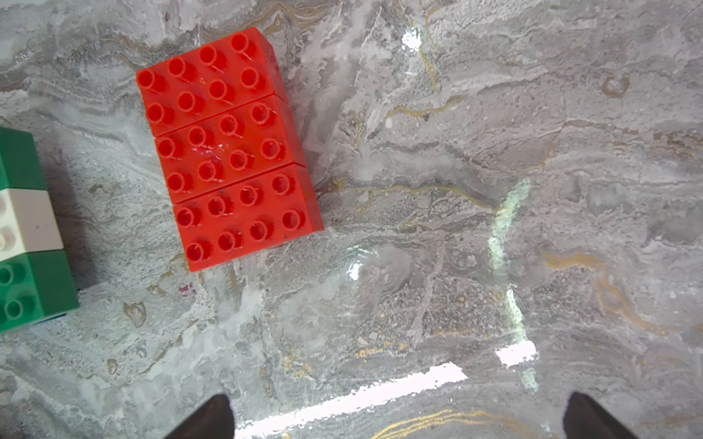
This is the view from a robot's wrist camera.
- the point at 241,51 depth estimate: 16.7 centimetres.
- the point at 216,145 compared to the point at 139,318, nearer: The point at 216,145.
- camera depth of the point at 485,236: 18.5 centimetres.
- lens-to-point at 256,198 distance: 16.8 centimetres.
